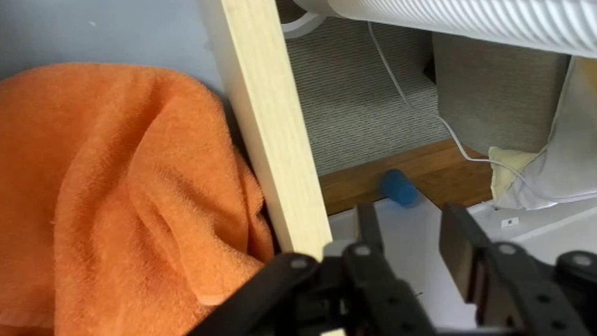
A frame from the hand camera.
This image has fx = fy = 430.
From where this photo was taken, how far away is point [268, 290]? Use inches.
Somewhere near 4 in.
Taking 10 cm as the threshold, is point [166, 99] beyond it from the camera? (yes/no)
Yes
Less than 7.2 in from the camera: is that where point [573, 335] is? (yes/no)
Yes
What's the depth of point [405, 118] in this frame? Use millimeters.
Close to 1000 mm.
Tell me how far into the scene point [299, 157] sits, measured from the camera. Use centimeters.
22 cm, roughly.
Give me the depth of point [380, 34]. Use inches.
36 in or so.
